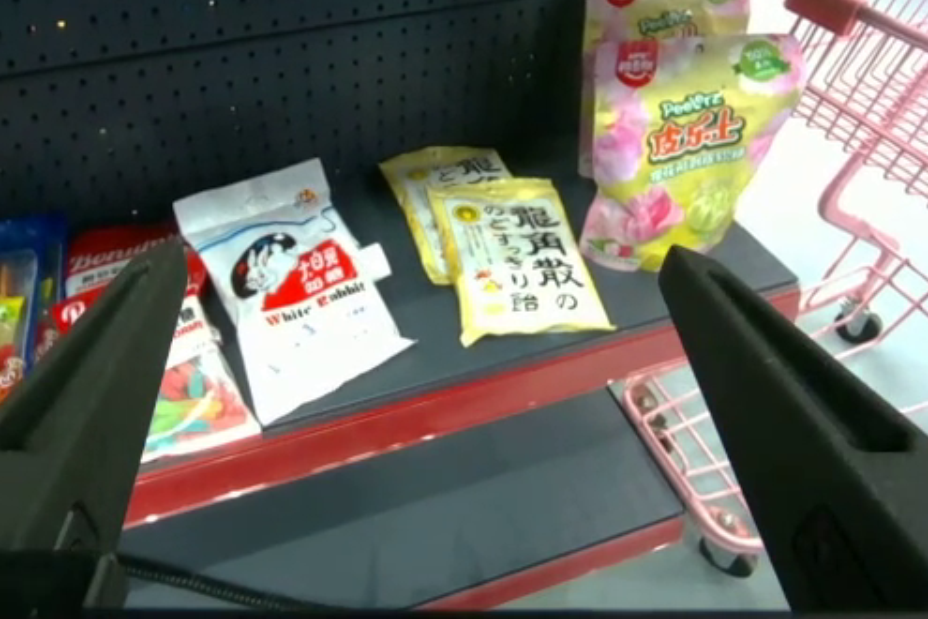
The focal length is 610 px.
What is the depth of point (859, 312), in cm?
106.6
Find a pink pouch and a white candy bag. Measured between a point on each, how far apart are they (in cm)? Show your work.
Pink pouch: at (683, 134), depth ≈ 50.3 cm
White candy bag: at (293, 282), depth ≈ 51.4 cm
Gap in the image plane ≈ 34.6 cm
Depth gap = 51.4 − 50.3 = 1.1 cm
Distance = √(gap in the image plane² + depth gap²) = √(34.6² + 1.1²) = 34.6 cm
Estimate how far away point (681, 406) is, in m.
0.974
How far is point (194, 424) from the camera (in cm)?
45.7
